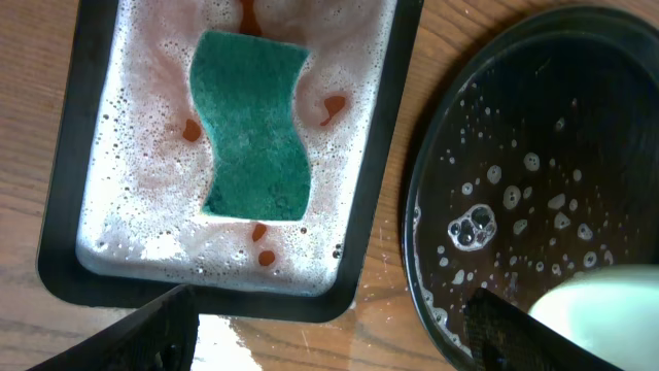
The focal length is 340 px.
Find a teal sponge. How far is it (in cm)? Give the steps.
Pixel: (245, 67)
Edge pixels: (247, 36), (252, 219)
Apparent size = √((252 - 247)² + (219 - 36)²) = 183 px
Actual size ≈ 11.3 cm
Distance = focal length · actual size / apparent size = 340 · 11.3 / 183 = 21.0 cm
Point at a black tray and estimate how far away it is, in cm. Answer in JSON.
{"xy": [85, 289], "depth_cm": 19.6}
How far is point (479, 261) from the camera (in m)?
0.298
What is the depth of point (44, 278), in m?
0.180
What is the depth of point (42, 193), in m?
0.208
